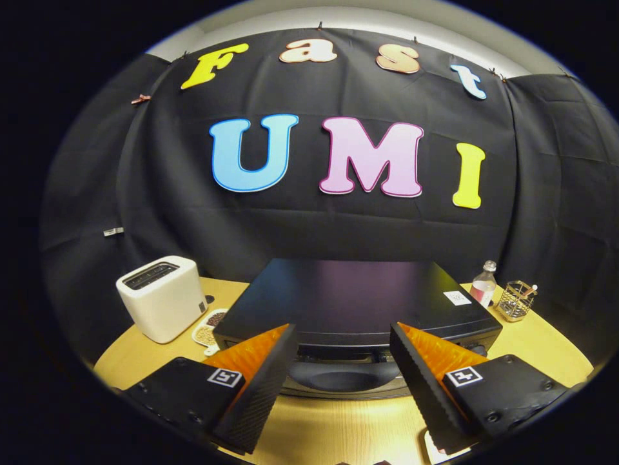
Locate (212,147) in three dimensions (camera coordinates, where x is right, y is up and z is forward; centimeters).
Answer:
(-35.1, 33.6, 62.9)

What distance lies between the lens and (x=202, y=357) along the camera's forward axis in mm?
314

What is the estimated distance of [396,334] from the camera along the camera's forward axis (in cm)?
11.4

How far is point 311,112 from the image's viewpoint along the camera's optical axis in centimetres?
60.6

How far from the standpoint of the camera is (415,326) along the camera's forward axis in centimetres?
17.7

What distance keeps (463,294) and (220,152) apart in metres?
0.781

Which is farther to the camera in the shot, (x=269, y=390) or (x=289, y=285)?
(x=289, y=285)

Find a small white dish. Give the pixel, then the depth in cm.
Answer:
(207, 332), 37.7 cm

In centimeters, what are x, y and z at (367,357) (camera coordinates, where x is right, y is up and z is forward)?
(4.9, -13.4, 15.9)

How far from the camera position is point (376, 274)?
1.035 ft

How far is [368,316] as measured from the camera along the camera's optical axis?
0.676 feet

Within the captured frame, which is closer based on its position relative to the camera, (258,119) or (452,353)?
(452,353)

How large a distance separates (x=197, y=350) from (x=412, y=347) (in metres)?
0.437

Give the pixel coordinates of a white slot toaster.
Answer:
(162, 297)

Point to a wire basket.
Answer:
(516,300)

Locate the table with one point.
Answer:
[325, 433]

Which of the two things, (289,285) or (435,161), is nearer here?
(289,285)

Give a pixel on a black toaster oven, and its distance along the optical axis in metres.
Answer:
[351, 297], 0.250 metres

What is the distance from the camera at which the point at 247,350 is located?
0.329 feet

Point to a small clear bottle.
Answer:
[483, 283]

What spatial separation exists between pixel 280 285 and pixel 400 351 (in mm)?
208

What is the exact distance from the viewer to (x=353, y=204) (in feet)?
2.197

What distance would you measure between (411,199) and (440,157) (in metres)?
0.229
